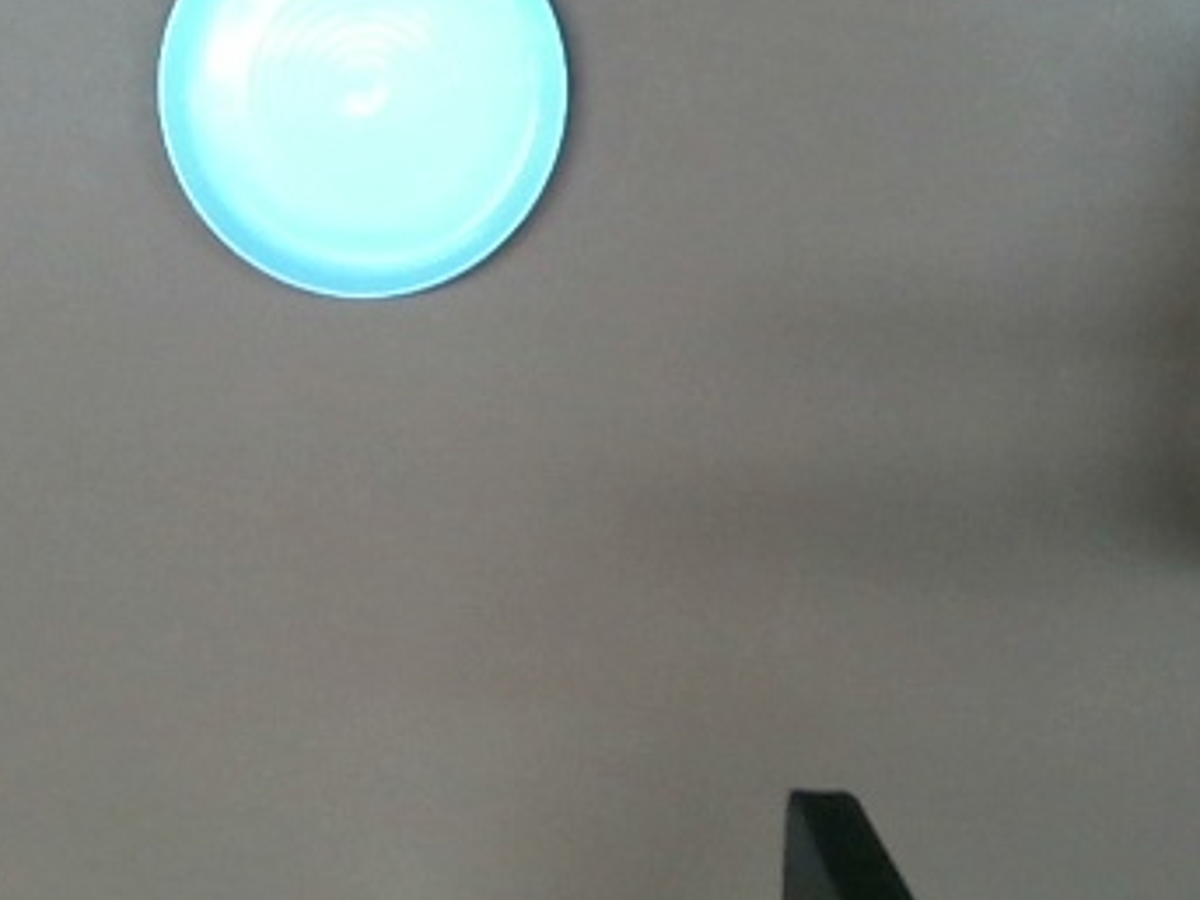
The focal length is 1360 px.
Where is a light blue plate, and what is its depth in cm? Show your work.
Position in the image: (362, 43)
Opposite edges: (159, 89), (565, 89)
Span in pixels = 565 - 159 = 406 px
Physical span ≈ 18.4 cm
Depth = focal length × physical span / span in pixels = 1360 × 18.4 / 406 = 61.6 cm
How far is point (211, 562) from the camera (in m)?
0.67
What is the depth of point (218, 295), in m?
0.65
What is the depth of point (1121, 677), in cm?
64.7
